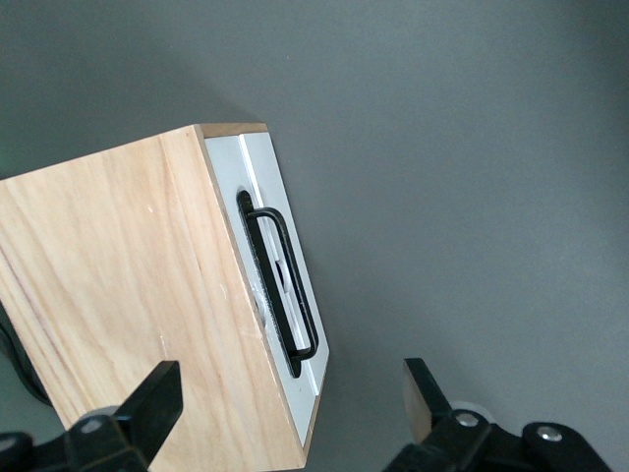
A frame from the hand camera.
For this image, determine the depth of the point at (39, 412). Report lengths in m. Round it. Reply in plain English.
Along the camera's viewing axis, the point at (39, 412) is 0.66 m out.
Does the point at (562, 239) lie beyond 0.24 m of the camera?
Yes
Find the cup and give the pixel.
I don't see the cup anywhere in the frame.
